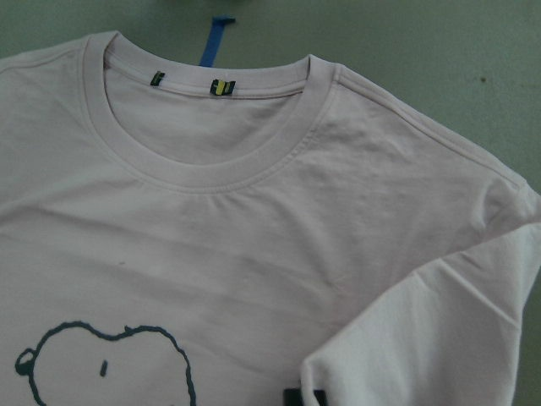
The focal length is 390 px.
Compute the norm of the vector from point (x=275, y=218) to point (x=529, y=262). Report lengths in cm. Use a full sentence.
The vector from point (x=275, y=218) to point (x=529, y=262) has a length of 14.3 cm.

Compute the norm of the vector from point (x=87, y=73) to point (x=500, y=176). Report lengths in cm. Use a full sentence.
The vector from point (x=87, y=73) to point (x=500, y=176) has a length of 29.7 cm.

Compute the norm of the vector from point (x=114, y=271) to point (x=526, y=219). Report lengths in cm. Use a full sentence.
The vector from point (x=114, y=271) to point (x=526, y=219) has a length of 25.1 cm.

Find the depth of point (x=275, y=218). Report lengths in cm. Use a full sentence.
From where the picture was taken, point (x=275, y=218) is about 24.5 cm away.

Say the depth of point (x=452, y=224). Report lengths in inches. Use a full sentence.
Seen from the camera, point (x=452, y=224) lies at a depth of 9.0 in.

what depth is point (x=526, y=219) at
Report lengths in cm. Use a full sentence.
The estimated depth of point (x=526, y=219) from the camera is 22.4 cm.

